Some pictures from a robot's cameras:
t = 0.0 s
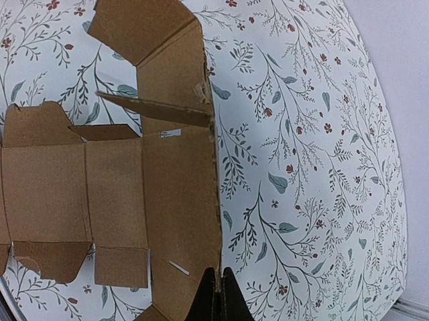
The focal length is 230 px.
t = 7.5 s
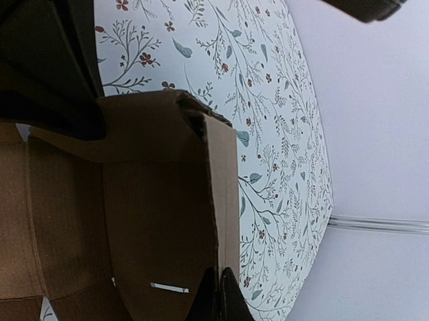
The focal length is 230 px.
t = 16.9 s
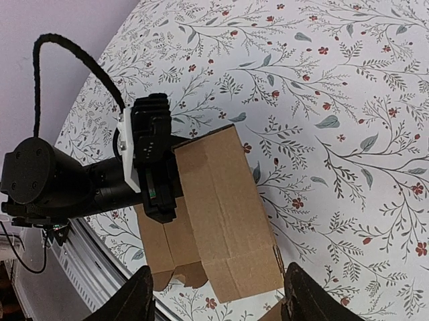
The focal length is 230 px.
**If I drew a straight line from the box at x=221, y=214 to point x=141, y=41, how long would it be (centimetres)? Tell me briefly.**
Around 51.8 cm, point to point.

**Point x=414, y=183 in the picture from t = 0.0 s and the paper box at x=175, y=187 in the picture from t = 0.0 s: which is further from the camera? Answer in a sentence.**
That would be point x=414, y=183 in the picture from t = 0.0 s.

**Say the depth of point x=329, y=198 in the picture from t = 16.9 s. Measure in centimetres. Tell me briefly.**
Close to 25.5 cm.

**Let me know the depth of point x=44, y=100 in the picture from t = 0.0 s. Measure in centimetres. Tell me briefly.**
Maybe 19.2 cm.

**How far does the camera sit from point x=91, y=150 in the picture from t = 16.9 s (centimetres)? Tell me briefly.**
Depth: 48.1 cm.

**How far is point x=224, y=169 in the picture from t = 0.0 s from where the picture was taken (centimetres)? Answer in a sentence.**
The depth is 25.4 cm.

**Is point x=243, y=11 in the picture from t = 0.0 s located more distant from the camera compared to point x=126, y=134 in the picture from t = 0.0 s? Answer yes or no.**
Yes.

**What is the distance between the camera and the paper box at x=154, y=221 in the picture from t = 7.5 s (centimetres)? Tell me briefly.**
Depth: 13.9 cm.

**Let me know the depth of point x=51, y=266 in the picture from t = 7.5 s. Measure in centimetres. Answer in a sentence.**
Its depth is about 10.8 cm.

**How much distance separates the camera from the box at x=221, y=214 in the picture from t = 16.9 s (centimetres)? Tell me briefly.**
17.4 cm or so.

